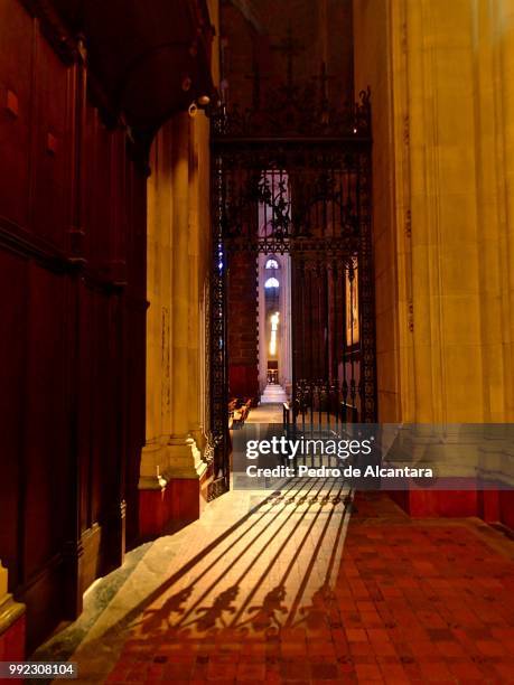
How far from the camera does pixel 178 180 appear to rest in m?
5.41

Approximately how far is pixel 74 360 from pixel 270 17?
14.2 metres

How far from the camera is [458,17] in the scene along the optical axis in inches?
217

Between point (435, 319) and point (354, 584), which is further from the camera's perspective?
point (435, 319)

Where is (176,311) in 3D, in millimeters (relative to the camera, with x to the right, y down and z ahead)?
(-894, -341, 5414)

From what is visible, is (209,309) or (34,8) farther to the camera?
(209,309)

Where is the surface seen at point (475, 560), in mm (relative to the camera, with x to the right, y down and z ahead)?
(1797, 1793, 4020)

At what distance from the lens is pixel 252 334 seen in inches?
737

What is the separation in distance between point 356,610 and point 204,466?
2.67 m

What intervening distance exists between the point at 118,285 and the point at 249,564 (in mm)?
2526

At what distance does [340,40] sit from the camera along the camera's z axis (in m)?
12.1

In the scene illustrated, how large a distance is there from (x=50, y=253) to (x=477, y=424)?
4527 millimetres

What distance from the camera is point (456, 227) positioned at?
214 inches

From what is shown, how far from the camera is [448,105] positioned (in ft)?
18.0

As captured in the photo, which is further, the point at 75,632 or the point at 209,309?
the point at 209,309

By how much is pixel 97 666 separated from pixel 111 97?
397 cm

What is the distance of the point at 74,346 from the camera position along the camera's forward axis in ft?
10.6

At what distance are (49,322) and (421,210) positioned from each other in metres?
4.22

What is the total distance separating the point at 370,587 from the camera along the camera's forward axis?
3545 mm

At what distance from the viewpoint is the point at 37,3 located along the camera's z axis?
2.82 m

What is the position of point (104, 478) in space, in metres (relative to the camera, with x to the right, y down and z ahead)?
(-1.20, 1.07, 3.86)

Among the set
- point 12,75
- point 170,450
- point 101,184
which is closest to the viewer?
point 12,75

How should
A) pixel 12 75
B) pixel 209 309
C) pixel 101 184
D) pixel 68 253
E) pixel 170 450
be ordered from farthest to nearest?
pixel 209 309 → pixel 170 450 → pixel 101 184 → pixel 68 253 → pixel 12 75
